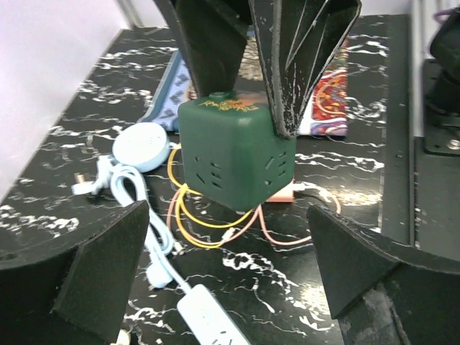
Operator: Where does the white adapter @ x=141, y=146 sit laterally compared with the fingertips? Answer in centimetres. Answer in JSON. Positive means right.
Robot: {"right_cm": -16.4}
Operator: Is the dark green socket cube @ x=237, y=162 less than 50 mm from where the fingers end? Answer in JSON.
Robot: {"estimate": true}
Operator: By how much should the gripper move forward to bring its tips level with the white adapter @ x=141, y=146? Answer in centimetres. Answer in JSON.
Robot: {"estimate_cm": 28.7}
